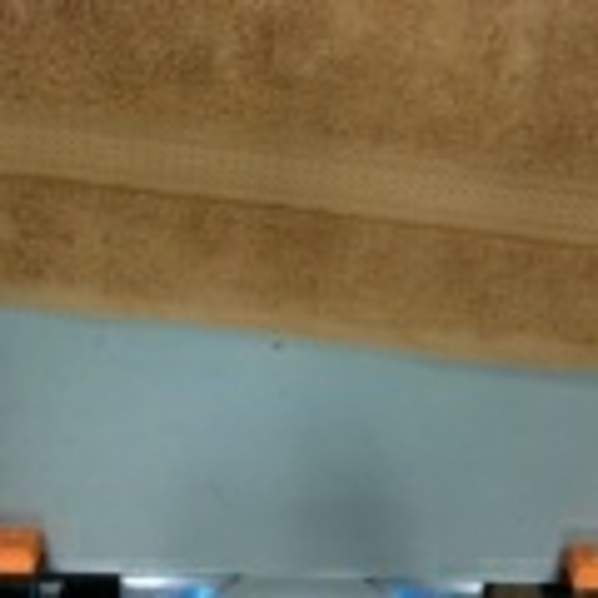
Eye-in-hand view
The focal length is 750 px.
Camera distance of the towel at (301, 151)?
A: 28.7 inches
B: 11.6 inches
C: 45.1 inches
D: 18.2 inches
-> B
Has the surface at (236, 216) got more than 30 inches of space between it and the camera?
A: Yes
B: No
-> B
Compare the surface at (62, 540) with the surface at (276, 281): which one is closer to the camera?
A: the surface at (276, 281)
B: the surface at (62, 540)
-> A
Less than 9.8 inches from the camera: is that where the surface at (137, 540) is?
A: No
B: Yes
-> A
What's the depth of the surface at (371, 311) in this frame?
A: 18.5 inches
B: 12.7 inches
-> B
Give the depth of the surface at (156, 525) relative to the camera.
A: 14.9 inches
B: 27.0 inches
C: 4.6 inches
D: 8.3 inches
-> A
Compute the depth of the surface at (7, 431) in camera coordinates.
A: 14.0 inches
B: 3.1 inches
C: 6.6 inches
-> A
